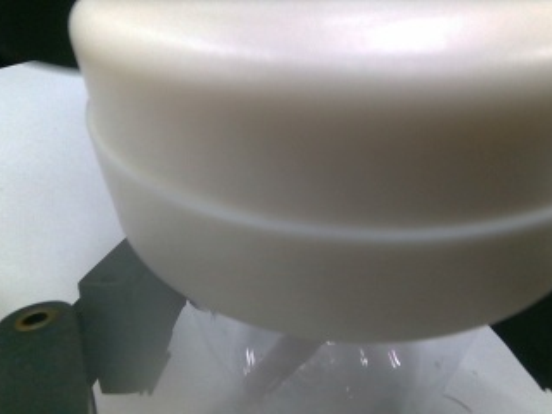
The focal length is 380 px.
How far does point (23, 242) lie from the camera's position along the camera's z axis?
7.12 inches

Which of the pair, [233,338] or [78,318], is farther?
[233,338]

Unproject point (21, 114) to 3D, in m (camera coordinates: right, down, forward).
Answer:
(-0.189, -0.069, 0.289)

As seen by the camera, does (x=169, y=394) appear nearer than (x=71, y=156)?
Yes

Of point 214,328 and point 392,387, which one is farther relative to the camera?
point 214,328

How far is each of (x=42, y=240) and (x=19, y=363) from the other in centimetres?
14.4

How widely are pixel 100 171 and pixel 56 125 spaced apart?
8.2 centimetres

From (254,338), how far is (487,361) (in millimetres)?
81

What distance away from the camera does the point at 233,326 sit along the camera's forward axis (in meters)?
0.141

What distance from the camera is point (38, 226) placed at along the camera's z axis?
0.189 meters

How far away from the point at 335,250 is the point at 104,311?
1.83 inches

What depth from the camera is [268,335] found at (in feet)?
0.449

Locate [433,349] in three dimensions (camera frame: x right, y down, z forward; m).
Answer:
(0.056, 0.050, 0.129)

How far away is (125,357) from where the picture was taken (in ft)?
0.239

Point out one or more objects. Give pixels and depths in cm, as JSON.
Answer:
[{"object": "lid", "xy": [356, 226], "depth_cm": 4.6}]

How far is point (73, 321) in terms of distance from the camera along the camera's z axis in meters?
0.065

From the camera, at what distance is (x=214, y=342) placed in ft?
0.446

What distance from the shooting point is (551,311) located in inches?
2.82
